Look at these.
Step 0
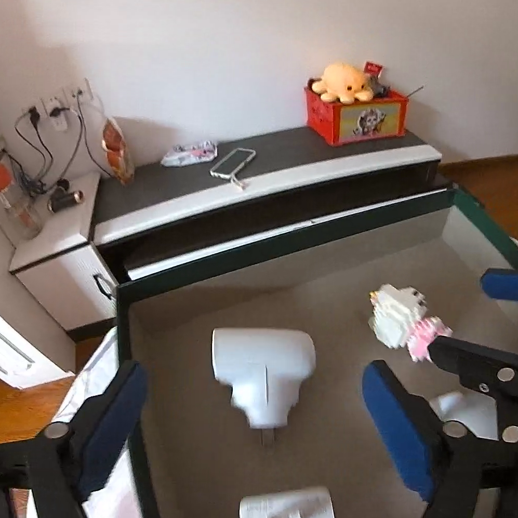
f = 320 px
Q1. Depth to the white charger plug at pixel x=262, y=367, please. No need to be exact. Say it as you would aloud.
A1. Sixteen centimetres

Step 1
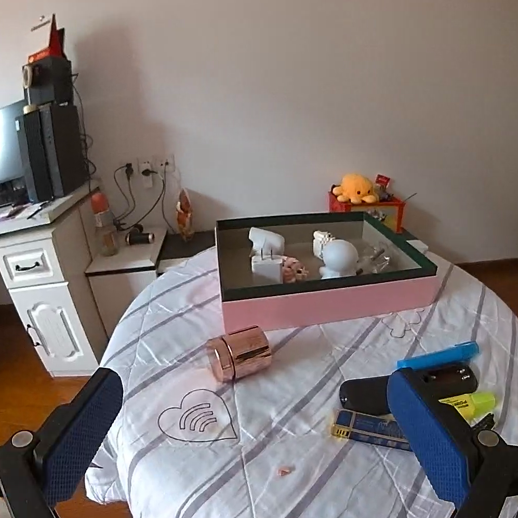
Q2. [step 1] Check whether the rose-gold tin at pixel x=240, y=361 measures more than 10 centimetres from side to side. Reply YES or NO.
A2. NO

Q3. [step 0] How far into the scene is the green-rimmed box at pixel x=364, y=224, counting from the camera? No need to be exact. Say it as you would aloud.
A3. Twenty-two centimetres

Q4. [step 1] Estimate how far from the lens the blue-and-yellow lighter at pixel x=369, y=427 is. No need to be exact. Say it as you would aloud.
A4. Twenty-three centimetres

